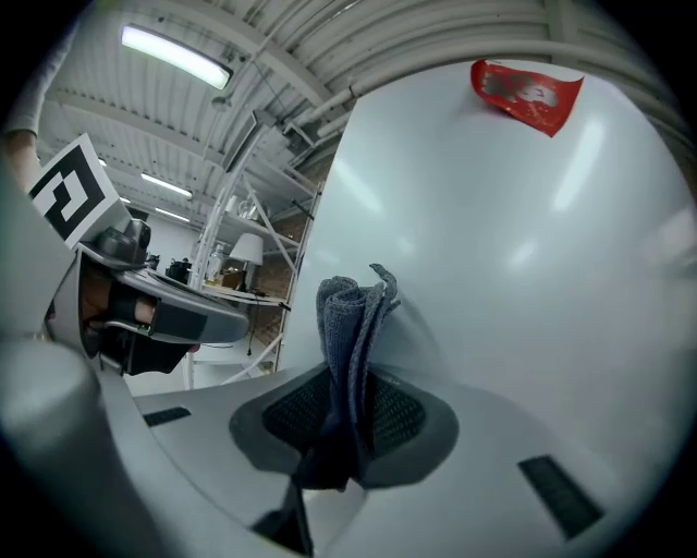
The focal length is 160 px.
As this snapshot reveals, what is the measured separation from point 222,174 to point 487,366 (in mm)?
3831

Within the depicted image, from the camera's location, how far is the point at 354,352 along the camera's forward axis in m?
0.08

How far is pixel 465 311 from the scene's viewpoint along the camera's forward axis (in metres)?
0.09

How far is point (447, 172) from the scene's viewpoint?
4.41 inches

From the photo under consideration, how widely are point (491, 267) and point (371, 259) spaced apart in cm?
9.0

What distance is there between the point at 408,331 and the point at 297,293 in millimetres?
131

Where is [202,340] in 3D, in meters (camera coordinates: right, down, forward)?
(-0.103, 0.042, 0.092)

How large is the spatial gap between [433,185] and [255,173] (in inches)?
52.03

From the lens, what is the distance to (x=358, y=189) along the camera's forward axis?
0.17 metres

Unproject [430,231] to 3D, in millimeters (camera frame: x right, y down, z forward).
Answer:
(64, -39, 114)

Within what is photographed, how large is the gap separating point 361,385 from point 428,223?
12.0 centimetres

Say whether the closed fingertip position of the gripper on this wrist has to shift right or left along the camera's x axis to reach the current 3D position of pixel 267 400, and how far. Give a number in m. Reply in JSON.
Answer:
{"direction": "left", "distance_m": 0.027}

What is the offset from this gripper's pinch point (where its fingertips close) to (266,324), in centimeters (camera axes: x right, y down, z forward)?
(-73.7, 33.5, 131.1)

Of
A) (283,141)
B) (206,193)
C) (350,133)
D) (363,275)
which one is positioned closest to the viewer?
(363,275)

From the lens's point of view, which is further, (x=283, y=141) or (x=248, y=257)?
(x=283, y=141)

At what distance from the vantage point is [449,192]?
109 mm

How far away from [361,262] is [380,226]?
3.7cm

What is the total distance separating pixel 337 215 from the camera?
7.08 inches

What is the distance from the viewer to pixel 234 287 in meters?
0.98

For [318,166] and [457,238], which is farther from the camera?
[318,166]

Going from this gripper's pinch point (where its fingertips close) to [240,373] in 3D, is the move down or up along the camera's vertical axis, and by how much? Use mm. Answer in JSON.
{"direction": "down", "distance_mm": 499}

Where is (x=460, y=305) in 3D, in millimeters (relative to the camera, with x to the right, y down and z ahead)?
(73, 15, 94)

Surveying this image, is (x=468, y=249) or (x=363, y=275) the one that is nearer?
(x=468, y=249)

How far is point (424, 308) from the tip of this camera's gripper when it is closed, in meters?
0.07

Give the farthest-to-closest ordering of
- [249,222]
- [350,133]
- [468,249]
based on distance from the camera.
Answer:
[249,222] > [350,133] > [468,249]

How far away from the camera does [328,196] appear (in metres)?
0.20

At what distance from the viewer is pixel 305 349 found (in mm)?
164
